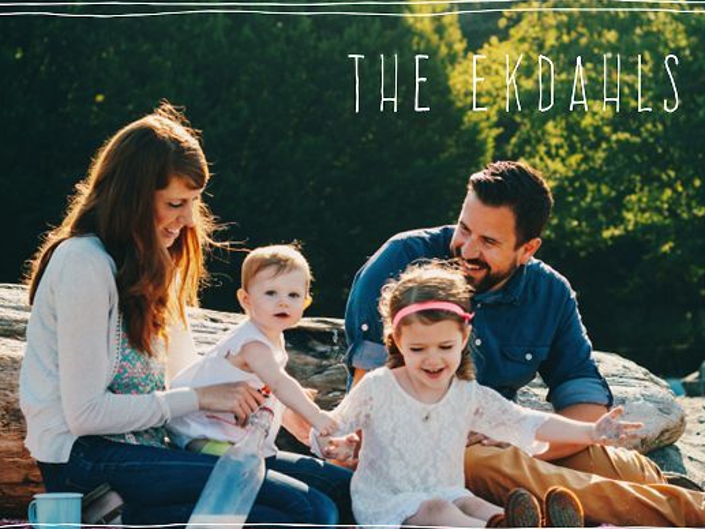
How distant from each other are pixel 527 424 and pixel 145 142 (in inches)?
62.2

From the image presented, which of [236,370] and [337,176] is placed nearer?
[236,370]

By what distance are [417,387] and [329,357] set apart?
152cm

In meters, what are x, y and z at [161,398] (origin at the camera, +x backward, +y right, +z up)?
(-4.32, -0.61, -0.43)

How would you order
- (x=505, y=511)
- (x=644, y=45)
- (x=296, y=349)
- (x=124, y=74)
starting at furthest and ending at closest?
(x=644, y=45) > (x=124, y=74) > (x=296, y=349) > (x=505, y=511)

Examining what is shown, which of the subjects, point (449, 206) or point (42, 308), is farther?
point (449, 206)

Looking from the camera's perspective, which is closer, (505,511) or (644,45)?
(505,511)

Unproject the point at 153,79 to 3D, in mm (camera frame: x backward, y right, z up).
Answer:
(-12419, -1839, 1707)

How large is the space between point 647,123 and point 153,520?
10.0 metres

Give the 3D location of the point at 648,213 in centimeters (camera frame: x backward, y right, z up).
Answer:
(-1473, 323, 56)

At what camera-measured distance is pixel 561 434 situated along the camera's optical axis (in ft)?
14.7

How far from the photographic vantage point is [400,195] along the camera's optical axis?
40.9 ft

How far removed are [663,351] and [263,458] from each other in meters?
13.2

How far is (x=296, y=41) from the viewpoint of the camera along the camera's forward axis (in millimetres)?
12683

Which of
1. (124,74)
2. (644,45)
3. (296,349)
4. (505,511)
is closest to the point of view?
(505,511)

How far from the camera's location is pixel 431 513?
4289mm

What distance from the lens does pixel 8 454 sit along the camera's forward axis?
5098 mm

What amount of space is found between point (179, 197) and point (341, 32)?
8.88m

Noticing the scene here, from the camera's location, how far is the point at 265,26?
13.0m

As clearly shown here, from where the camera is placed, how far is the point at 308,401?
4431 millimetres

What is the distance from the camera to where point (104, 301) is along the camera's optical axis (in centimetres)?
421

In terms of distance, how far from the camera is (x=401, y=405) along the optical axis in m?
4.49

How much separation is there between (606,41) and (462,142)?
3789mm
